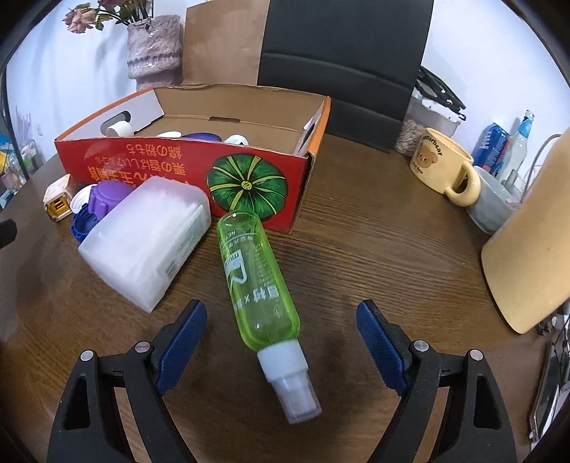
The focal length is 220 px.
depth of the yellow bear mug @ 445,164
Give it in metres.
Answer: It's 0.24 m away.
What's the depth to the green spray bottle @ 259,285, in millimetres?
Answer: The depth is 107 mm.
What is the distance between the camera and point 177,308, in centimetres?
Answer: 12 cm or so.
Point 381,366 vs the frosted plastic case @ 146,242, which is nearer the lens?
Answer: Should be point 381,366.
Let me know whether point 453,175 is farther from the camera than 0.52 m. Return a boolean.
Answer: False
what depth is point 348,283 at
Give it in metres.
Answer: Close to 0.15 m.
